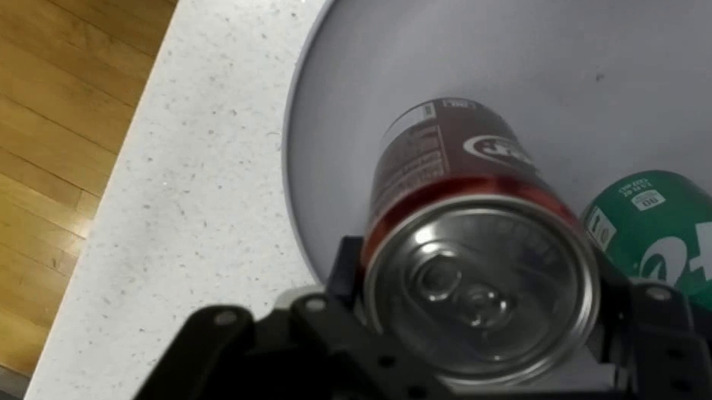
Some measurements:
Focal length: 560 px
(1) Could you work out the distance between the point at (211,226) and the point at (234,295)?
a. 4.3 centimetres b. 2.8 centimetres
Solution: a
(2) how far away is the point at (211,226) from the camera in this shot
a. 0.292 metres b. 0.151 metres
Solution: a
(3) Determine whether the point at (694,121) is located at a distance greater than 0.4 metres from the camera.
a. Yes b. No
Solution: b
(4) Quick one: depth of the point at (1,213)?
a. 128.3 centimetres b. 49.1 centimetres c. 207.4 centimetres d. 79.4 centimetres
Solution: a
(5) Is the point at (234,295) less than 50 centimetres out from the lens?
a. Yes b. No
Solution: a
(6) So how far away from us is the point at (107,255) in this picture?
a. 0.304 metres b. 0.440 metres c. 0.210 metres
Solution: a
